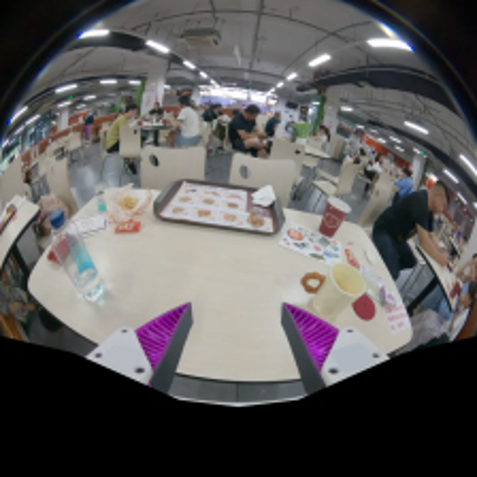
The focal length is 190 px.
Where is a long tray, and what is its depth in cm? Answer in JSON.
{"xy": [218, 207], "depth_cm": 61.9}
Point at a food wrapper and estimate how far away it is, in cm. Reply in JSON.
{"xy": [128, 207], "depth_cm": 49.3}
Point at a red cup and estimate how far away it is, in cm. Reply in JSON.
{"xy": [333, 218], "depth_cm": 56.2}
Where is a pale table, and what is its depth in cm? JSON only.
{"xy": [214, 277], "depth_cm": 40.6}
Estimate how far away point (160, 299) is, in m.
0.339
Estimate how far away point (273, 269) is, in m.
0.454
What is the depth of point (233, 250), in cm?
48.4
